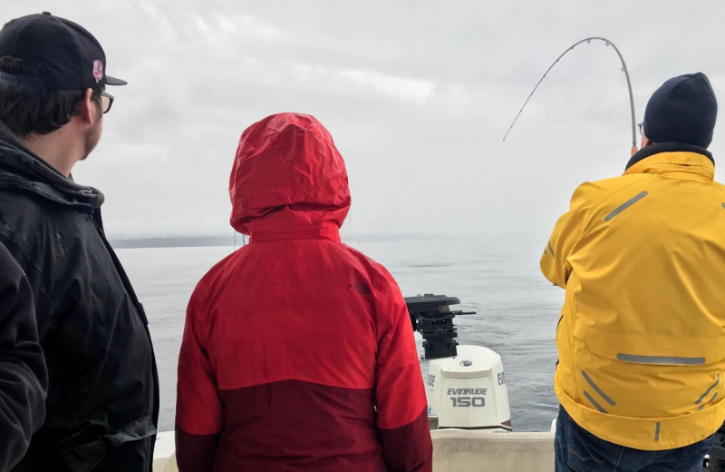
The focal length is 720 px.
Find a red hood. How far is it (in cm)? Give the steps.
Pixel: (288, 180)
Edge pixels: (283, 113), (292, 233)
Size in the image = √((292 − 283)² + (233 − 113)²) = 120 px
Actual size ≈ 29.9 cm
Depth = focal length × actual size / size in the image = 720 × 29.9 / 120 = 179.4 cm
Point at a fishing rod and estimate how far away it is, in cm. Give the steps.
Pixel: (623, 68)
Edge pixels: (536, 83), (631, 88)
Size in the image = √((631 − 536)² + (88 − 83)²) = 95 px
Actual size ≈ 46.4 cm
Depth = focal length × actual size / size in the image = 720 × 46.4 / 95 = 351.7 cm
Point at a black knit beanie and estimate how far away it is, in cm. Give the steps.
Pixel: (682, 111)
Edge pixels: (648, 137), (711, 88)
Size in the image = √((711 − 648)² + (137 − 88)²) = 80 px
Actual size ≈ 22.1 cm
Depth = focal length × actual size / size in the image = 720 × 22.1 / 80 = 198.9 cm
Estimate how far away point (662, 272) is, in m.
1.864
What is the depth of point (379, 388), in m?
1.757
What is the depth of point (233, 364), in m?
1.731
